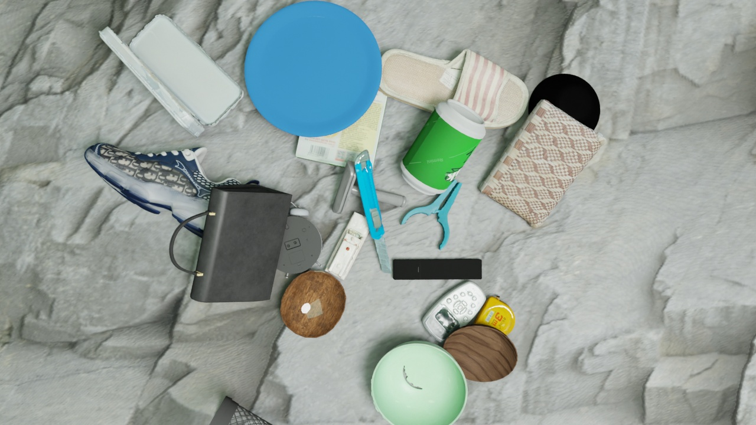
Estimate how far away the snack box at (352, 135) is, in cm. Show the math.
Opposite edges: (295, 154), (386, 101)
Real size across the line of sight ≈ 17.8 cm
Size in pixels = √((386 − 295)² + (154 − 101)²) = 105 px
Focal length ≈ 540 px
Depth = focal length × real size ÷ size in pixels = 540 × 17.8 ÷ 105 = 91.5 cm
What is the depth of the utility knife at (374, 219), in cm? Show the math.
Opposite edges: (360, 152), (382, 271)
Real size across the line of sight ≈ 19.7 cm
Size in pixels = √((382 − 360)² + (271 − 152)²) = 121 px
Depth = focal length × real size ÷ size in pixels = 540 × 19.7 ÷ 121 = 87.9 cm
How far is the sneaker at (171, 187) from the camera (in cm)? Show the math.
Opposite edges: (101, 177), (240, 183)
Real size across the line of sight ≈ 22.8 cm
Size in pixels = √((240 − 101)² + (183 − 177)²) = 139 px
Depth = focal length × real size ÷ size in pixels = 540 × 22.8 ÷ 139 = 88.6 cm
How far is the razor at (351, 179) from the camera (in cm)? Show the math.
Opposite edges: (333, 200), (406, 200)
Real size across the line of sight ≈ 12.1 cm
Size in pixels = 406 − 333 = 73 px
Depth = focal length × real size ÷ size in pixels = 540 × 12.1 ÷ 73 = 89.5 cm
